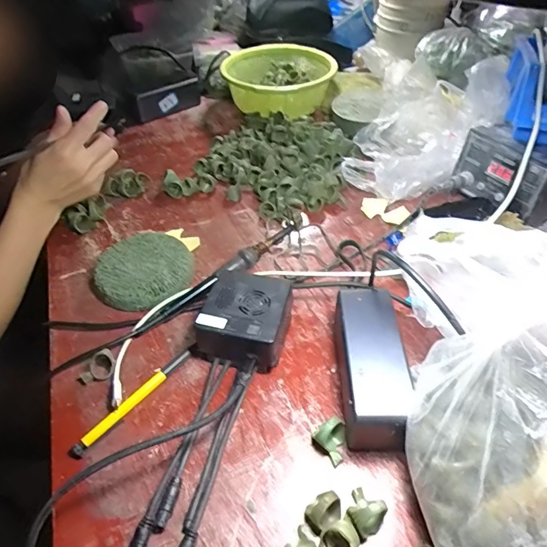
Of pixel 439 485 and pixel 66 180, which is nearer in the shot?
pixel 439 485

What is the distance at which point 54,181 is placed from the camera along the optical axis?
1.499 ft

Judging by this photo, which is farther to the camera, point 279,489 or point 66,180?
point 66,180

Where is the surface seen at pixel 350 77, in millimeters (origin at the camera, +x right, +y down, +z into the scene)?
(148, -377, 808)

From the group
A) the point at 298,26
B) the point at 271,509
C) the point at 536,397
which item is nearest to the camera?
the point at 536,397

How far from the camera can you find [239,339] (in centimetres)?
35.8

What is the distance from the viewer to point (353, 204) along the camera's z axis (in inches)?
22.65

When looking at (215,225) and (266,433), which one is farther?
(215,225)

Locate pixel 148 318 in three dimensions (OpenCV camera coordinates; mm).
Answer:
(-128, 46, 431)

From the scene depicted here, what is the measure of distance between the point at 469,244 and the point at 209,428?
0.912 ft

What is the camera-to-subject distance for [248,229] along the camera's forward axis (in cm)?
55.5

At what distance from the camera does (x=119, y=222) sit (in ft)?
1.867

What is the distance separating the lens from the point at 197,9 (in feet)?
3.423

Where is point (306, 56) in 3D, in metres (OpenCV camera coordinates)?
(0.068, -0.444, 0.859)

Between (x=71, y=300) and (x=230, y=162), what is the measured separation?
0.999 ft

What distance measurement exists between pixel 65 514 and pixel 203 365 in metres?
0.154

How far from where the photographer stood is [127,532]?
11.83 inches

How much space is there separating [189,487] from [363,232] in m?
0.359

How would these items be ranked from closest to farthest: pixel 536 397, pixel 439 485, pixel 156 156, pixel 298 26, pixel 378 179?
pixel 536 397
pixel 439 485
pixel 378 179
pixel 156 156
pixel 298 26

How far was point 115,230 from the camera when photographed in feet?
1.840

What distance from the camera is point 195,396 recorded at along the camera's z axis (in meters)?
0.376

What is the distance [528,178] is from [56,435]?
553mm
